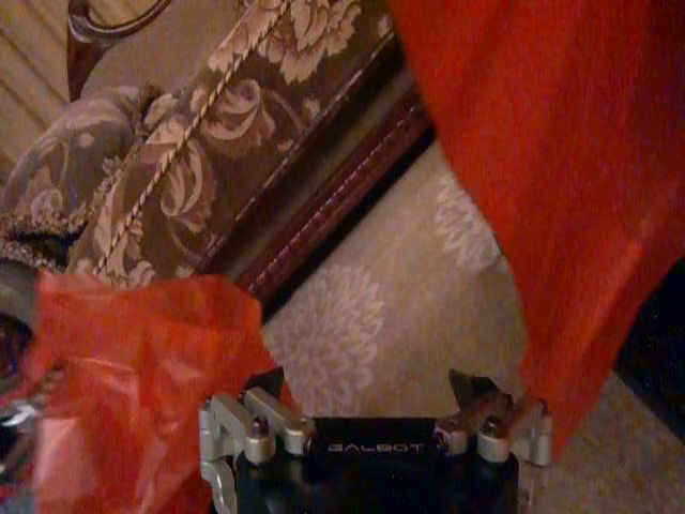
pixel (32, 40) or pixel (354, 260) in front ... pixel (354, 260)
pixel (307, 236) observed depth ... 89.8 centimetres
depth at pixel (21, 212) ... 80.0 centimetres
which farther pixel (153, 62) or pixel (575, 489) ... pixel (153, 62)
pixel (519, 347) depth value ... 52.4 centimetres
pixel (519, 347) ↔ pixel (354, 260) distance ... 47.0 centimetres
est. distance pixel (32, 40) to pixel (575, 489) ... 260.0 centimetres
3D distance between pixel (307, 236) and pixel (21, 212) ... 66.2 centimetres
